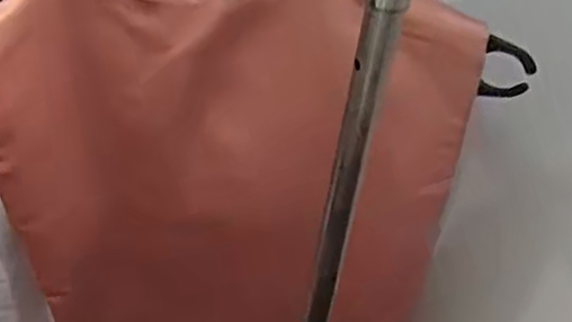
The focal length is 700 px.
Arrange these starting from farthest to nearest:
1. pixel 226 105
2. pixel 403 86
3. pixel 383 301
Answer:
pixel 383 301 → pixel 226 105 → pixel 403 86

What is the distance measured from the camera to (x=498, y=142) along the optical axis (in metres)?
0.81

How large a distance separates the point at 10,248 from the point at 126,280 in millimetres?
140

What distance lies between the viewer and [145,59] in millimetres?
598

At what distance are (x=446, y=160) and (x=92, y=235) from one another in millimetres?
360

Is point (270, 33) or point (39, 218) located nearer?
point (270, 33)

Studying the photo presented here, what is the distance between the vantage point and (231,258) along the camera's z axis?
0.74m

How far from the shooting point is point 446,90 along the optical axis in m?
0.56

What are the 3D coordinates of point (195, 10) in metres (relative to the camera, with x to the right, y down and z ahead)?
(-0.075, -0.124, 0.573)

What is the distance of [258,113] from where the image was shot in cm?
61.7

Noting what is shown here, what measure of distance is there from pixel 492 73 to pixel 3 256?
0.56 meters

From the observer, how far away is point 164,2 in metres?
0.57

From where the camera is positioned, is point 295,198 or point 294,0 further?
point 295,198

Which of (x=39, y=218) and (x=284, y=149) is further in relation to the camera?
(x=39, y=218)

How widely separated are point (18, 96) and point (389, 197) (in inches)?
13.48

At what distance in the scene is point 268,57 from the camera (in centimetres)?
58.6

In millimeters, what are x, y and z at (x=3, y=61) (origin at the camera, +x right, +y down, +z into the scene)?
(-248, -88, 589)

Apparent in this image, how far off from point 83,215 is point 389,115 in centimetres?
32.0

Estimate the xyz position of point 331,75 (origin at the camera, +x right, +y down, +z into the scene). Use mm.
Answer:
(37, -71, 593)

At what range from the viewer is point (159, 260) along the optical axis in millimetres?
741

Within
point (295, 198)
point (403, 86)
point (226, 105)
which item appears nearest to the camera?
point (403, 86)

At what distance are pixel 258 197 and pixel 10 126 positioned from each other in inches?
9.61

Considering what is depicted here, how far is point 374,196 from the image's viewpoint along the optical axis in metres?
0.64
